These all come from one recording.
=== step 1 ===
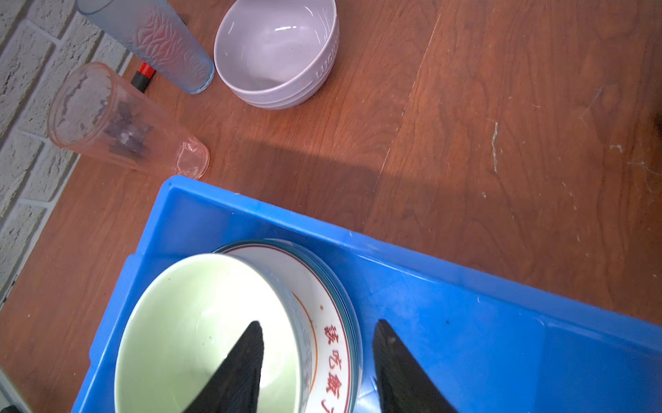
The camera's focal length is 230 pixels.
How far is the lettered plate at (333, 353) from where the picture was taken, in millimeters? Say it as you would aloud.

two hundred millimetres

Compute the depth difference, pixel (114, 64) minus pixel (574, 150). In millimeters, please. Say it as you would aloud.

two hundred seventy-three millimetres

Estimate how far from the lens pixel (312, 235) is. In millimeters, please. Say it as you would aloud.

one hundred seventy-one millimetres

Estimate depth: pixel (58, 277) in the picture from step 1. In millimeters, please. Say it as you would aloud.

three hundred seventy-two millimetres

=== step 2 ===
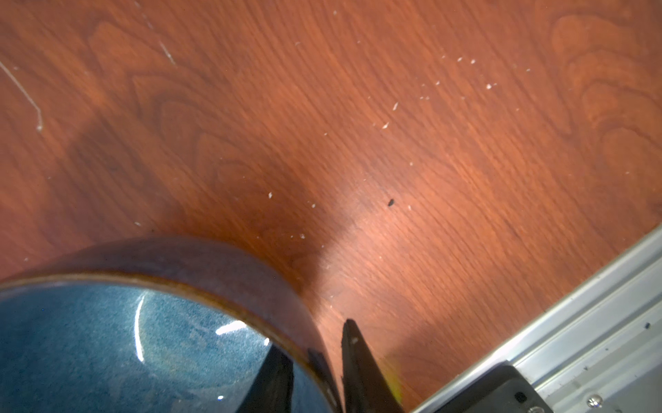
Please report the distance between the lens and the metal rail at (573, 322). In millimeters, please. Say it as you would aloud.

one hundred fifty-four millimetres

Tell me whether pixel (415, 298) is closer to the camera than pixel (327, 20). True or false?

false

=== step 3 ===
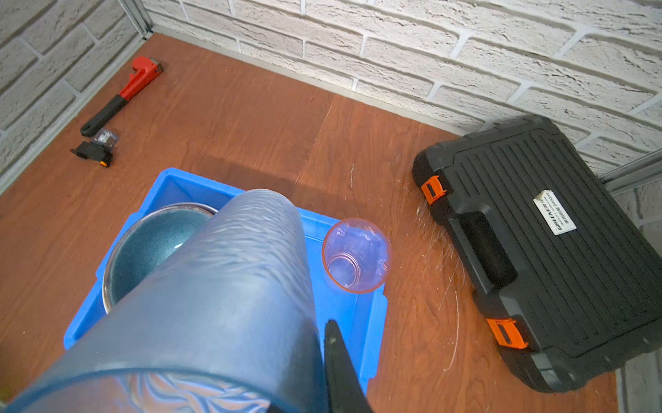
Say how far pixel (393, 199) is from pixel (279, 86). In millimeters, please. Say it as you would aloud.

three hundred sixty-eight millimetres

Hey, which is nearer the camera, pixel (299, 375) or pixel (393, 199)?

pixel (299, 375)

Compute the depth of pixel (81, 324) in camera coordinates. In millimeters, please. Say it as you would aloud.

two hundred eighty-seven millimetres

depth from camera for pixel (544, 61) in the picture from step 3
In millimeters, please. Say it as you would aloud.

three hundred ninety-one millimetres

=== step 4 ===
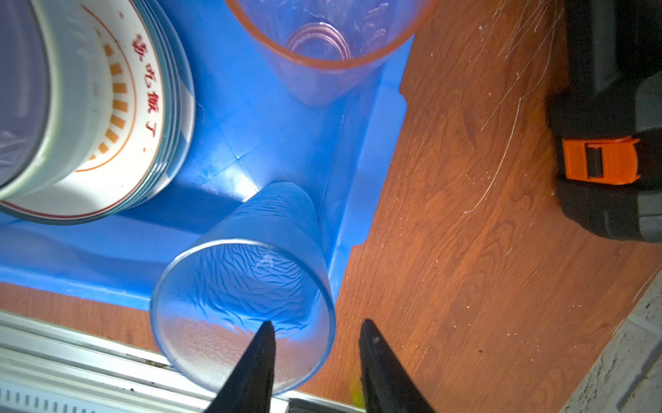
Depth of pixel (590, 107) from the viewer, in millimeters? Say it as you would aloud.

one hundred eighty-five millimetres

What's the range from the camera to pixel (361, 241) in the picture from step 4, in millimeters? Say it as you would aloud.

one hundred fifty millimetres

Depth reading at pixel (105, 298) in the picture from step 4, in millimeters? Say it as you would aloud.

one hundred fifty-three millimetres

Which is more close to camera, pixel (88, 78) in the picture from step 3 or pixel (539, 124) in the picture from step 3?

pixel (539, 124) in the picture from step 3

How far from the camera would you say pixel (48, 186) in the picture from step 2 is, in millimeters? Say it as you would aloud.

one hundred seventeen millimetres

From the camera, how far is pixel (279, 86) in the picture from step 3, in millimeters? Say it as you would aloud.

five hundred sixty-one millimetres

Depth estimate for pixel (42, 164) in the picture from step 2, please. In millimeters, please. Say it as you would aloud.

one hundred fifteen millimetres

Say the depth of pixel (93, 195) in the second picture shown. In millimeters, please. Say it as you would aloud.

one hundred twenty millimetres

